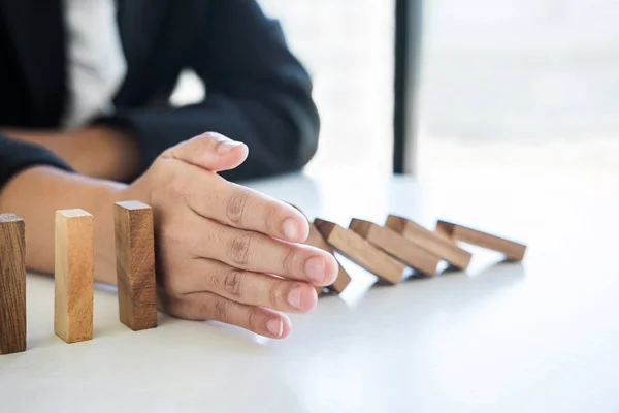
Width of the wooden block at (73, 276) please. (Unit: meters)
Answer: 0.022 m
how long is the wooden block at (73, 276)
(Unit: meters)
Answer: 0.073 m
